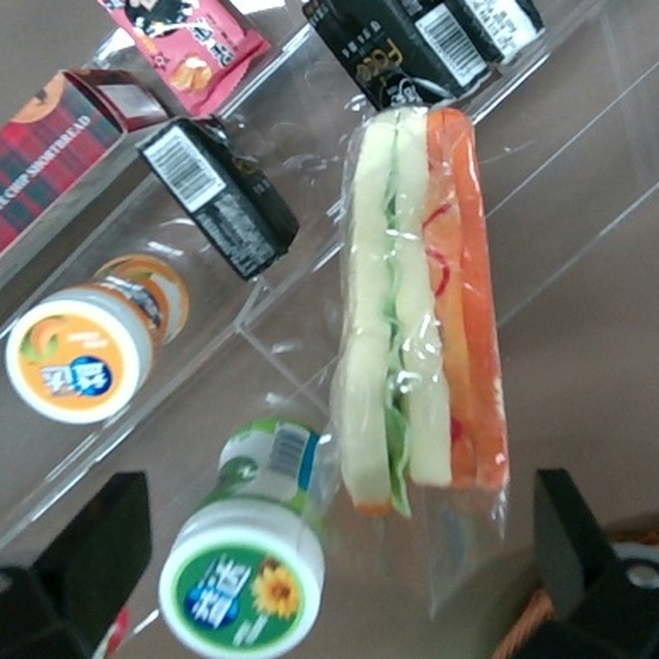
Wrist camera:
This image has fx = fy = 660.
To center the sandwich at (416, 309) on the gripper's axis, what sideways and vertical motion is required (inches)? Tell me briefly. Answer: Go 1 inch to the right and 1 inch up.
How far is the green-lidded bottle at (247, 574) in front of your fingers, counting only the gripper's forward direction (inches)? Tell me briefly. Answer: That'd be 2 inches.
Is the gripper to the left of the green-lidded bottle at (247, 574) in the image? Return a boolean. Answer: False
What's the approach distance from the fingertips to the orange-lidded cup at (79, 353) (inches)? Tell me briefly. Answer: 4 inches ahead.
What left-right shift would put the TCP in line with the orange-lidded cup at (79, 353) (inches)? Tell me briefly. Answer: About 5 inches to the left, I think.
